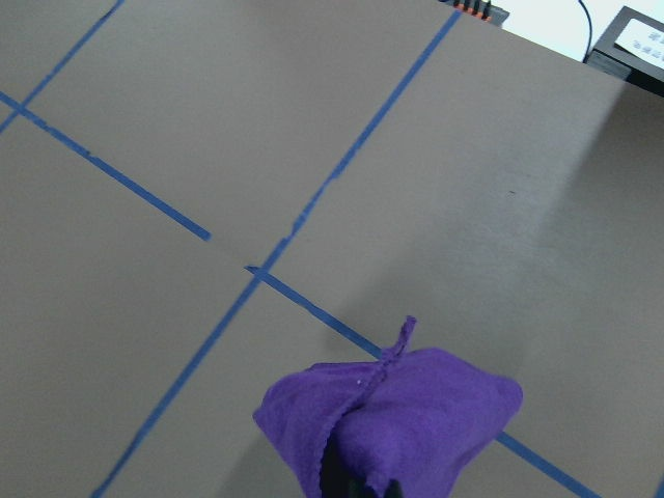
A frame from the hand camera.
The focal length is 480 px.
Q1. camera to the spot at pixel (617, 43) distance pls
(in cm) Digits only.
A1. 58.7

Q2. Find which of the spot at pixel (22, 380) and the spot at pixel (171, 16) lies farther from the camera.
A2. spot at pixel (171, 16)

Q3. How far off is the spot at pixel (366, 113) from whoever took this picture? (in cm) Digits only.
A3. 55.2

